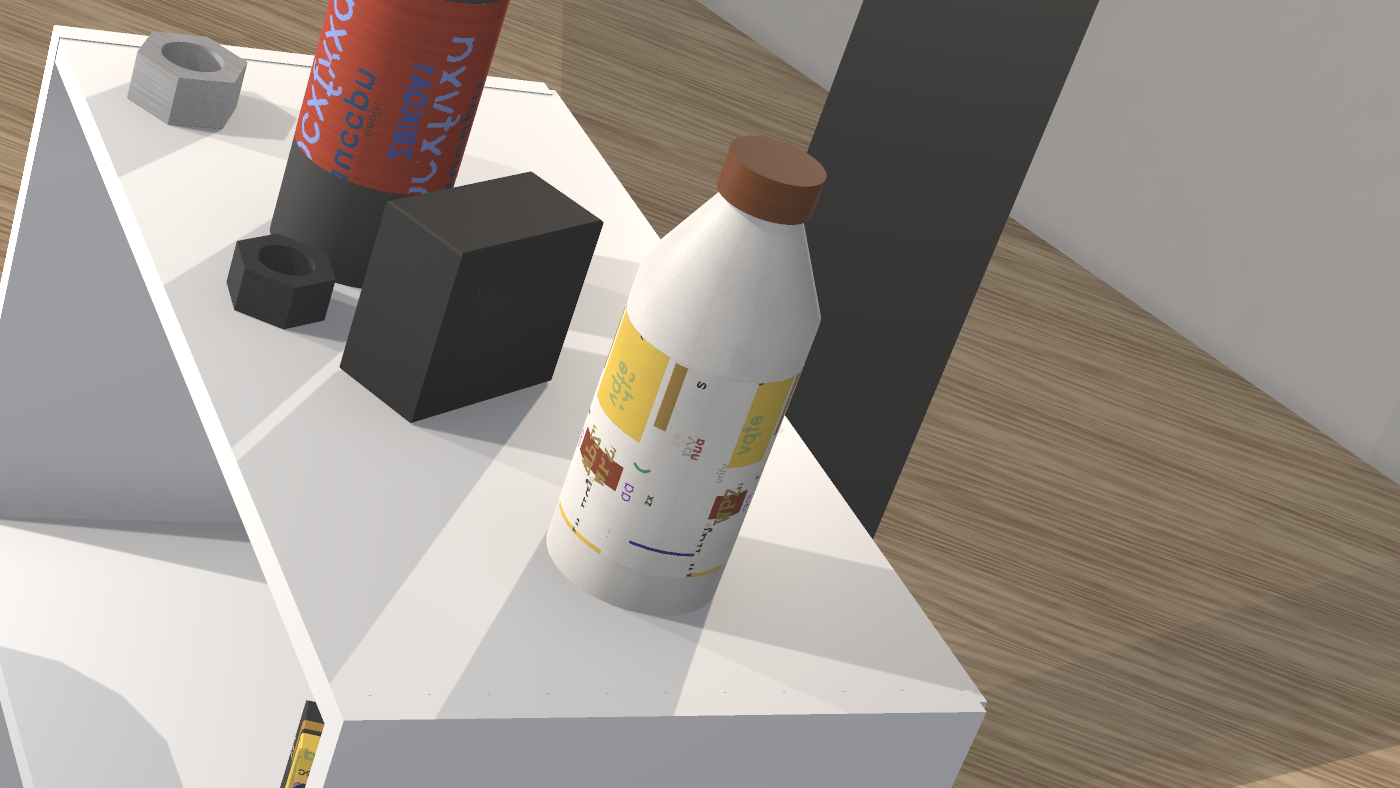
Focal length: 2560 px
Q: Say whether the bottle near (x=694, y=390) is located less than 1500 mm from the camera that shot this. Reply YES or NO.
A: YES
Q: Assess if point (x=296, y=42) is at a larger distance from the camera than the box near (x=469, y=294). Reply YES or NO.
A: YES
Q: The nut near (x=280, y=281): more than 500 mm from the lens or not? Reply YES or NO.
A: YES
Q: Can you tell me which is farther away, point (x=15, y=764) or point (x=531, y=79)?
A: Point (x=531, y=79)
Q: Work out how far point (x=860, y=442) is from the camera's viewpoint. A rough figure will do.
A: 2299 mm
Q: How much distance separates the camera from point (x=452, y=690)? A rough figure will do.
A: 737 mm
